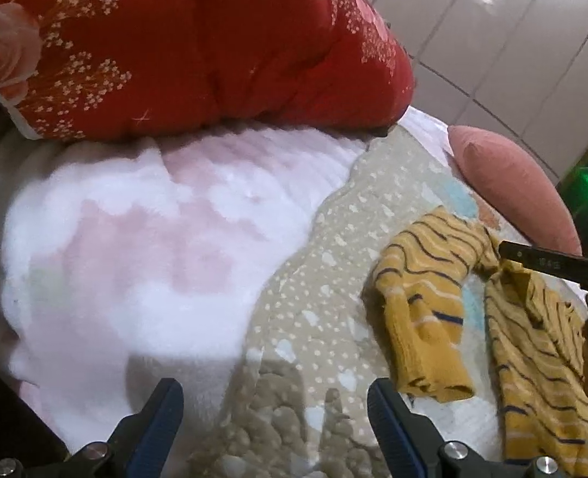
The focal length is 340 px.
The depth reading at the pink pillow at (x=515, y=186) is 63.3 centimetres.
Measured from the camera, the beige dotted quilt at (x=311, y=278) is 21.6 centimetres away.
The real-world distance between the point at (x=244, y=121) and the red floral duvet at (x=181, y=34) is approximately 19.7 centimetres.
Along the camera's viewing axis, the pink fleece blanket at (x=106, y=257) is 15.9 centimetres out.
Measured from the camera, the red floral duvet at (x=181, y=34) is 19.2 centimetres away.
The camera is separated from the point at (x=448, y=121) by 201.0 centimetres.
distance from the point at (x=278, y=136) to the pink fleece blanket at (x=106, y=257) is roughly 27.9 centimetres
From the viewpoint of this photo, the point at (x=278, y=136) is 39.1 centimetres away.
